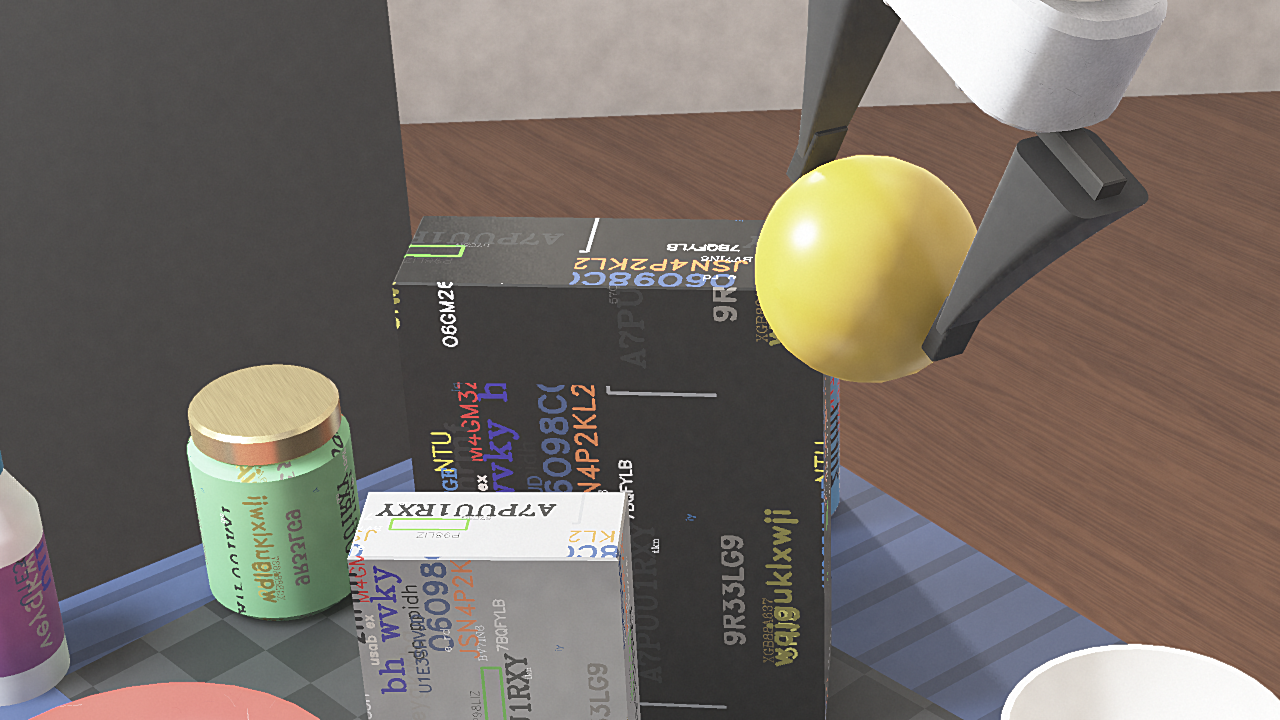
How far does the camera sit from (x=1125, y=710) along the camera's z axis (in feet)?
2.988

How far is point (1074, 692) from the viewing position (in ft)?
2.977

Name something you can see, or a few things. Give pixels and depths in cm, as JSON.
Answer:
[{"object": "ball", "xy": [861, 265], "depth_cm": 63.8}, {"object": "box", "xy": [646, 416], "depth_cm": 87.1}]

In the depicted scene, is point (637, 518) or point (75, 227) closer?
point (637, 518)

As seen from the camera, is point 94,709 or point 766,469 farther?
point 94,709

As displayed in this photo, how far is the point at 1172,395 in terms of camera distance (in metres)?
2.951

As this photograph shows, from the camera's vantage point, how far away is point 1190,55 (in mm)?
3746

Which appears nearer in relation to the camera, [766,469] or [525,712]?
[525,712]

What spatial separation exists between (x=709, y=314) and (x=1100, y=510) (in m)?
1.965

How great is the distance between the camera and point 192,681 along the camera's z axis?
98.4 cm

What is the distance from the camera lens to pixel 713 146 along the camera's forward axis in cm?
368.5

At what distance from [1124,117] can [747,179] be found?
2.114 feet

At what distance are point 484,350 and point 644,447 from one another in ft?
0.237

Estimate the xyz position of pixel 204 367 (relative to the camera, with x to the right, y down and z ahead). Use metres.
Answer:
(-0.264, 0.005, 1.383)

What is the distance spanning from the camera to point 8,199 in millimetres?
1262

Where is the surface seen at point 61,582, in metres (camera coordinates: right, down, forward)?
(-0.349, 0.134, 1.380)

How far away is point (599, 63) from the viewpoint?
148.10 inches

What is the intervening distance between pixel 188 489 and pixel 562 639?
71.8cm
